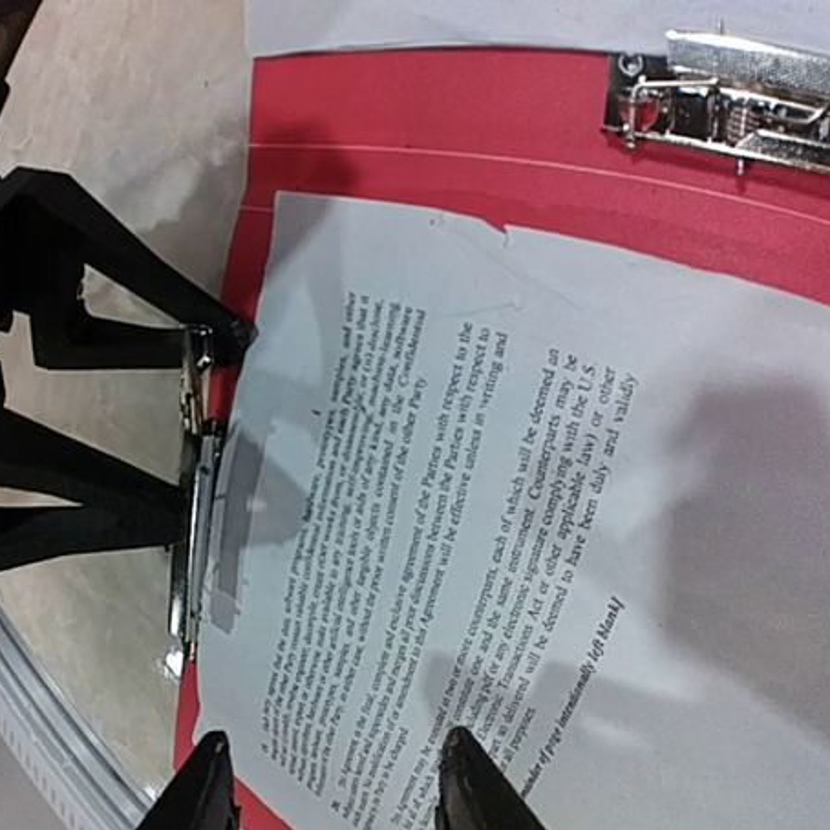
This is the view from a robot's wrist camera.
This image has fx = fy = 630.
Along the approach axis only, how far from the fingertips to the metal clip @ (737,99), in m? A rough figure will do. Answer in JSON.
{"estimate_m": 0.05}

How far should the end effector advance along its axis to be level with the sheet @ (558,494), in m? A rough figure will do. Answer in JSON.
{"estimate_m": 0.05}

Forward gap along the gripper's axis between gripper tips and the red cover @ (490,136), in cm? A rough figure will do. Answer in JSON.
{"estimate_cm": 9}

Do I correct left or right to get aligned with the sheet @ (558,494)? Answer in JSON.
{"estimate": "right"}

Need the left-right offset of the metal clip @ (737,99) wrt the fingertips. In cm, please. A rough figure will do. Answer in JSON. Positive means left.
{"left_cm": -8}

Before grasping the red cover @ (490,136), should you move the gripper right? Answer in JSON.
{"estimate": true}

